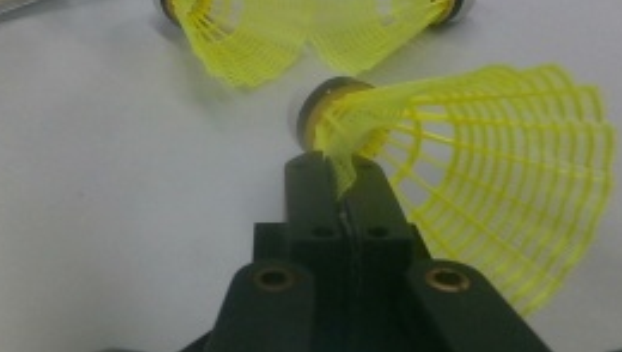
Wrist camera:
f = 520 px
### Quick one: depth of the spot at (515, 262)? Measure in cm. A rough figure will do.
16 centimeters.

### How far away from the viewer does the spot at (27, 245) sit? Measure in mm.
177 millimeters.

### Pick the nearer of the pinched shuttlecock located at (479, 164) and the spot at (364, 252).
The spot at (364, 252).

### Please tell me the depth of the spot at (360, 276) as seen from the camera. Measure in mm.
81 millimeters.

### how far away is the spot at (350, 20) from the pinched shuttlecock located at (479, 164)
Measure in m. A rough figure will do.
0.11 meters.

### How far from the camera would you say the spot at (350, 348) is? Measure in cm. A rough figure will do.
8 centimeters.

